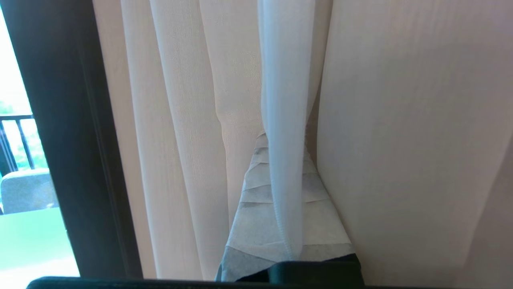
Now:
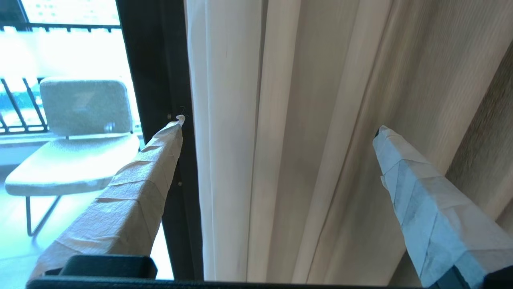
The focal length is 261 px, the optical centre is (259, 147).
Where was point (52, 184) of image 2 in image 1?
out of view
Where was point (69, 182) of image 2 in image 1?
out of view
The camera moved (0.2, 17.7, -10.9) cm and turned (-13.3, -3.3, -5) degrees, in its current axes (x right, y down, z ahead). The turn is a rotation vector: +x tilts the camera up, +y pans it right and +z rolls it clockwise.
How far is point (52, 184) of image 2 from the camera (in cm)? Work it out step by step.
In image 1: out of view, so can't triangulate
Depth: about 128.3 cm
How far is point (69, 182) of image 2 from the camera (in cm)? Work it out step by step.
In image 1: out of view, so can't triangulate
Depth: about 129.9 cm
